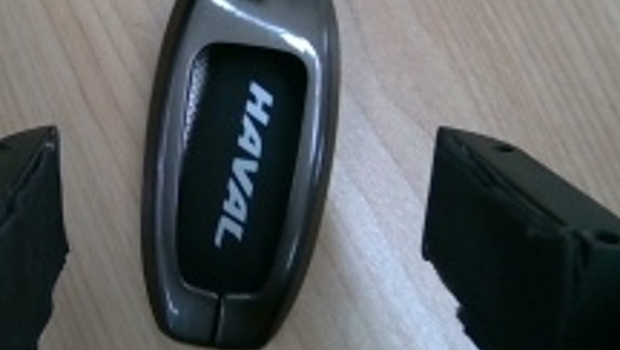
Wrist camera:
### Does pixel column 182, row 342 lie farther from the camera than pixel column 500, row 305? Yes or no?
Yes

### Depth-wise, pixel column 84, row 170 or pixel column 472, row 170: which comes first?
Pixel column 472, row 170

### For this image, is the camera closer to pixel column 561, row 167 or not, when compared with the car key fob at column 242, row 167? Yes or no?
No

### What's the z-distance of pixel column 328, row 294 from the camera? In centimeters, please.
15.2 centimeters

### For this image, determine the depth of pixel column 150, row 76. In centimeters, please.
14.8 centimeters

### how far between the car key fob at column 242, row 167 and pixel column 500, row 305
In centimeters, please.
6.6 centimeters

